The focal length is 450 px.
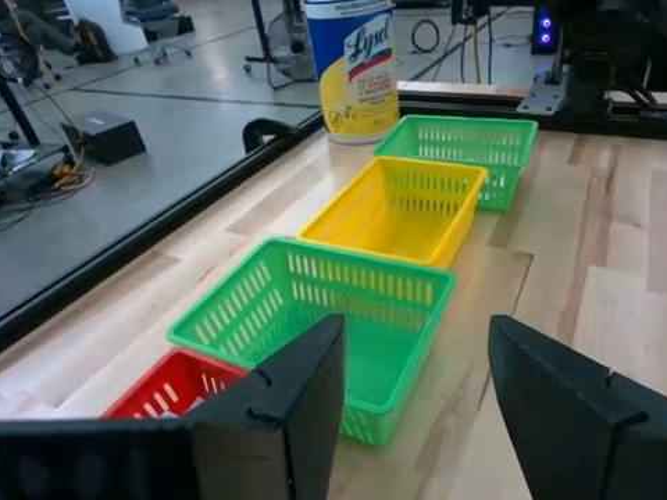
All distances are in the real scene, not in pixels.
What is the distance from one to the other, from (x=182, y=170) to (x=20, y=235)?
881mm

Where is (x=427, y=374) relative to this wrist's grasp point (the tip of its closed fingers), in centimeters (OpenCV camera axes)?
(4.2, 6.3, 18.6)

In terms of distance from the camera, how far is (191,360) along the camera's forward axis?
266 millimetres

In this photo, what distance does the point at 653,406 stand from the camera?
2.31 inches

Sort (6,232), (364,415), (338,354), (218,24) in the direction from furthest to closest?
(218,24) → (6,232) → (364,415) → (338,354)

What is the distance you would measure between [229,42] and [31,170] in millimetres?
3244

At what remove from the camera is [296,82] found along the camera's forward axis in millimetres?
3954

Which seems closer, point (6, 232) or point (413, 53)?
point (6, 232)

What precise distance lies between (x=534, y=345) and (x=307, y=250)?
260mm

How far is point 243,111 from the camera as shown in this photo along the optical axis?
3545 millimetres

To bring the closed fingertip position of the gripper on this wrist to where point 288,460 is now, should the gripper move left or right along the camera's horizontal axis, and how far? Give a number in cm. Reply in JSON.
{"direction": "left", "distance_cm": 2.7}

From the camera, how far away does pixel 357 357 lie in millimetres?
315

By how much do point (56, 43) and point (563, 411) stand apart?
5.973 m

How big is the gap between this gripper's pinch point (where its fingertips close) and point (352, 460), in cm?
17.7

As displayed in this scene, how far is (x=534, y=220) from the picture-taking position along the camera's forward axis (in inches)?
16.38

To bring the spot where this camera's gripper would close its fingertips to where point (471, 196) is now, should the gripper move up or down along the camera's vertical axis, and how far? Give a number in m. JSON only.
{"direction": "up", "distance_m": 0.064}

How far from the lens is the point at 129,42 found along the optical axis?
212.43 inches

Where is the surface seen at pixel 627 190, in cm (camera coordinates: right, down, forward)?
(30.0, -6.1, 43.1)

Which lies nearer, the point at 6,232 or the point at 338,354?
the point at 338,354

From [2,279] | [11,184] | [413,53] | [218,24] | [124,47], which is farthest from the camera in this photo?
[218,24]

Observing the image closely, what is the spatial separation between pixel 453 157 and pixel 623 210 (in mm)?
191

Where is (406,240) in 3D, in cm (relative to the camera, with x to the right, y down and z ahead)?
(6.9, -0.8, 41.9)

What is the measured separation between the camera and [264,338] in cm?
34.3

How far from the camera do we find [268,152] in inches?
24.02

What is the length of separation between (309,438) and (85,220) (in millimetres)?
2723

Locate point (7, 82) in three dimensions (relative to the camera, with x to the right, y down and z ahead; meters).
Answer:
(-1.954, -1.009, 2.908)

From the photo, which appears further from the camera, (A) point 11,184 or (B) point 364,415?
(A) point 11,184
